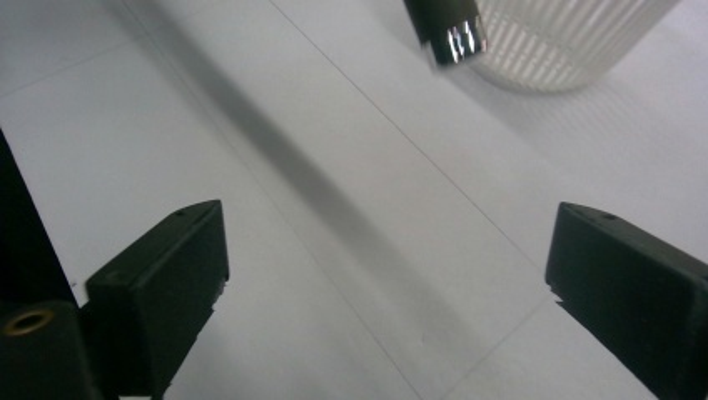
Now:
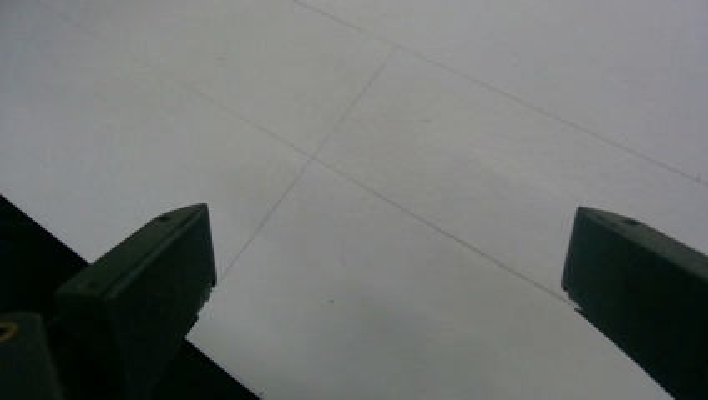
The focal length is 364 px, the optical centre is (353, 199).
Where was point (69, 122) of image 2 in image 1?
hidden
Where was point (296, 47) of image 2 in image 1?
[439, 242]
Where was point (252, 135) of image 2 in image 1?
[365, 345]
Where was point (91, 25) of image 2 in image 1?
[230, 133]
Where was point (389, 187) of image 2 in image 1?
out of view
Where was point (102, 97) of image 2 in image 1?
hidden
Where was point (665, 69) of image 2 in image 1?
out of view
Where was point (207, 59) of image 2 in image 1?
[339, 221]
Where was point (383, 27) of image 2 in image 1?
[542, 252]
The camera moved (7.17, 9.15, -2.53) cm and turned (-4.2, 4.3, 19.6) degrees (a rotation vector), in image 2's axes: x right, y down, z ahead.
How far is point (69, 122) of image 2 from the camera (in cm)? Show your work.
Match in image 1: hidden, so can't triangulate
Depth by eye ≈ 21.6 cm
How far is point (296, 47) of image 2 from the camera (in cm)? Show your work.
Match in image 1: (439, 242)
Lens distortion: small
With the camera's turn undone = (439, 242) rotated by (4.2, -4.3, -19.6) degrees = (416, 189)
Shift in y = 189 − 47 = 142 px
Pixels from centre = 189 − 199 = -10 px
Depth = (focal length × move down − pixels from centre × move ahead) ÷ shift = (364 × 9.15 − (-10) × (-2.53)) ÷ 142 = (3330.6 − 25.3) ÷ 142 = 3305.3 ÷ 142 = 23.3 cm
